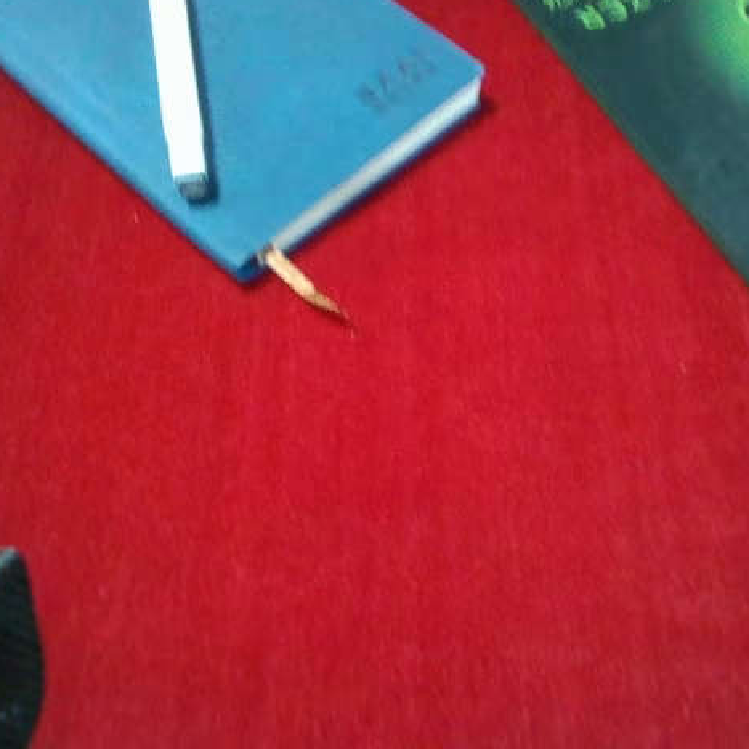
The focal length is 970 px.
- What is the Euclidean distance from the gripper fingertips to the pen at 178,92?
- 352 mm
